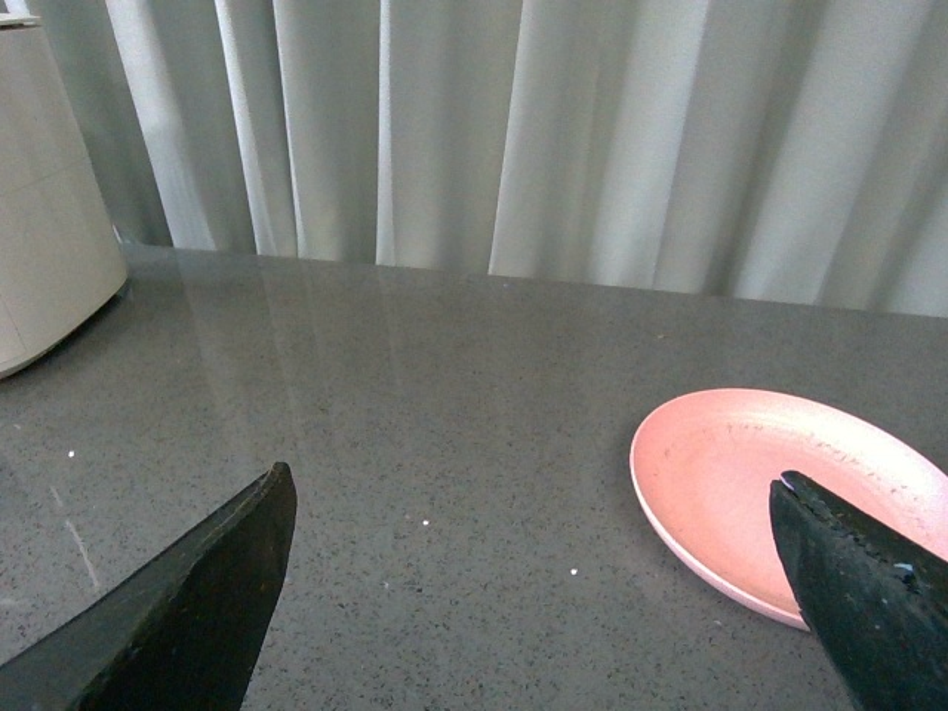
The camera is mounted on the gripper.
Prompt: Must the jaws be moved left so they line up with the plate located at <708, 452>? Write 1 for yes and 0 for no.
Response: 0

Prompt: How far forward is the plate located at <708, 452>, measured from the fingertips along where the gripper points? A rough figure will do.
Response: 29cm.

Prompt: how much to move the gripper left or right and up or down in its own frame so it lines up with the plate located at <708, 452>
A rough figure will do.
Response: 18cm to the right, 23cm down.

